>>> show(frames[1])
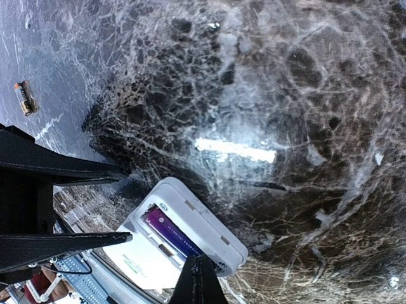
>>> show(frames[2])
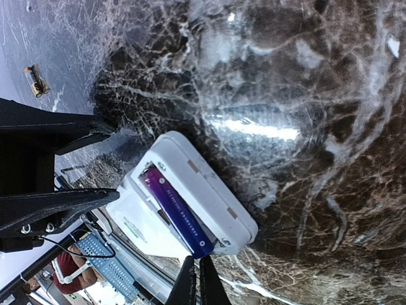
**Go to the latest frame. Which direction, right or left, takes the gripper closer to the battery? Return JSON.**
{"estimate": "left"}

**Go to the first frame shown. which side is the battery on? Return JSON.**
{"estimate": "left"}

